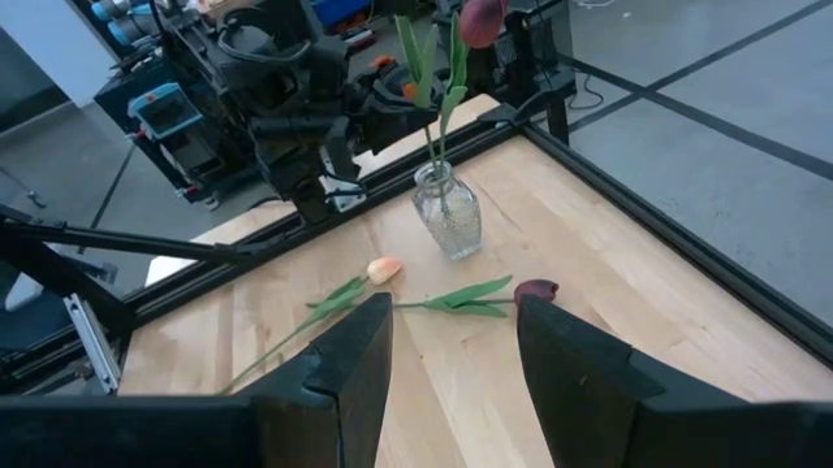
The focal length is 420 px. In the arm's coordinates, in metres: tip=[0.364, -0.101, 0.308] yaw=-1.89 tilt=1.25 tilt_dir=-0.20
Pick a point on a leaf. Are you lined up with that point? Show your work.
Leaf: at (473, 291)
Going straight down, the gripper lands: below the image
Gap right in the image ≈ -0.046 m
Gap up in the image ≈ 0.253 m
Image right, in the arm's axes = (cos(yaw), sin(yaw)) = (cos(-1.89), sin(-1.89)) = (-0.314, -0.949)
Image up, in the arm's axes = (-sin(yaw), cos(yaw)) = (0.949, -0.314)
Move = gap right · image right + gap up · image up = -0.046 · (-0.314, -0.949) + 0.253 · (0.949, -0.314) = (0.255, -0.036) m
New position = tip + move = (0.364, -0.101) + (0.255, -0.036) = (0.619, -0.137) m
Distance to move = √(0.255² + (-0.036)²) = 0.258 m
Lined up (within 0.02 m)? 0.258 ≥ 0.02, so no
